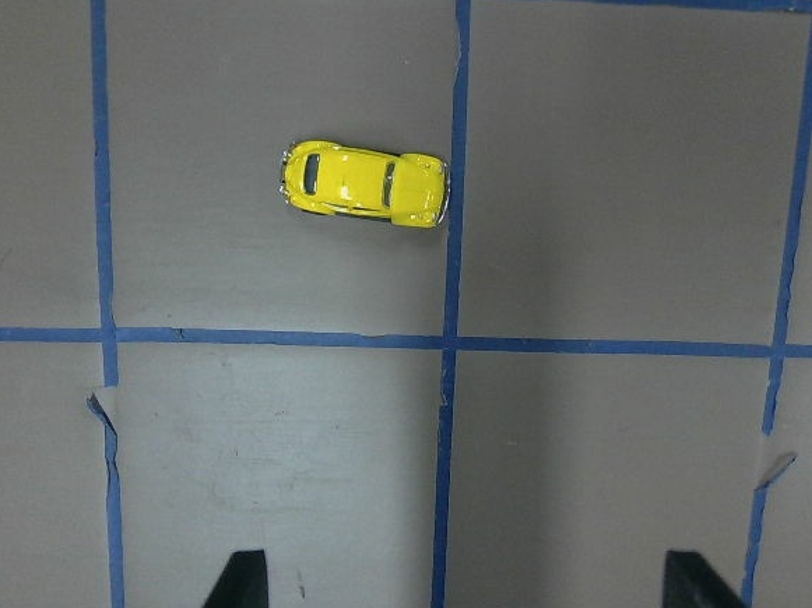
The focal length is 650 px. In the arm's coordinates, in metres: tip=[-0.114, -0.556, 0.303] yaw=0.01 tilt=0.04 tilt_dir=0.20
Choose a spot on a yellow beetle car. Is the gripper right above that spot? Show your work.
Yellow beetle car: at (327, 178)
Spot straight below the gripper: (414, 369)
Gap right in the image ≈ -0.055 m
Gap up in the image ≈ 0.133 m
Image right, in the arm's axes = (cos(yaw), sin(yaw)) = (cos(0.01), sin(0.01)) = (1.000, 0.010)
Image up, in the arm's axes = (-sin(yaw), cos(yaw)) = (-0.010, 1.000)
Move = gap right × image right + gap up × image up = -0.055 × (1.000, 0.010) + 0.133 × (-0.010, 1.000) = (-0.056, 0.132) m
Goal = tip + move = (-0.114, -0.556) + (-0.056, 0.132) = (-0.170, -0.424) m
Distance to move = √((-0.056)² + 0.132²) = 0.143 m
Lined up (within 0.02 m)? 0.143 ≥ 0.02, so no
